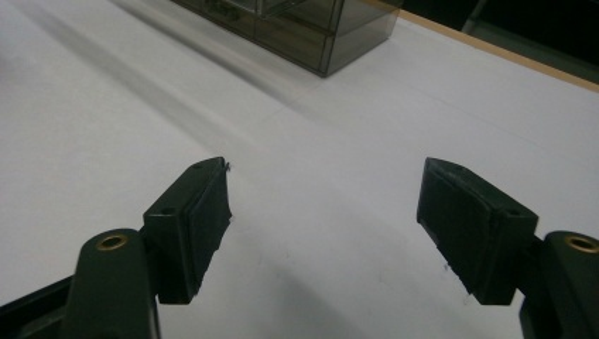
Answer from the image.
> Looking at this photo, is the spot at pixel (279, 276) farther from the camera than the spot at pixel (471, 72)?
no
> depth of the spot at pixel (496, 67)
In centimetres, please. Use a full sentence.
From where the picture was taken, the spot at pixel (496, 67) is about 31.7 centimeters away.
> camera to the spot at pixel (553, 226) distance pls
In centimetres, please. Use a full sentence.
The depth of the spot at pixel (553, 226) is 18.0 centimeters.
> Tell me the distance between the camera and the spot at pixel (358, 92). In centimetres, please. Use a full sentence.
The distance between the lens and the spot at pixel (358, 92) is 24.7 centimeters.
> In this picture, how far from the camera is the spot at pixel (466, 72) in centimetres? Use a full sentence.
The scene depth at the spot at pixel (466, 72) is 30.0 centimeters.
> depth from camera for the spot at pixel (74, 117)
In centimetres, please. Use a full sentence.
The distance between the lens and the spot at pixel (74, 117) is 18.2 centimeters.
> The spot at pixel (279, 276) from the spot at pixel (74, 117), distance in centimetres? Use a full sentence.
In the real scene, the spot at pixel (279, 276) and the spot at pixel (74, 117) are separated by 15.5 centimeters, point to point.
